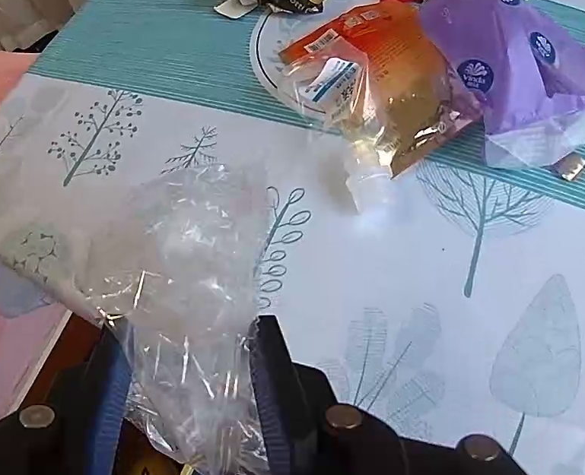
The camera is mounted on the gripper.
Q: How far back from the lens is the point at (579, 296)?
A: It's 26.0cm away.
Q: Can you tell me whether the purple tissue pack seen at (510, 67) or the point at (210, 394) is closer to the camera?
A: That would be the point at (210, 394).
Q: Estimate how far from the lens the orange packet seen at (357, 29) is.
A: 35.8cm from the camera.
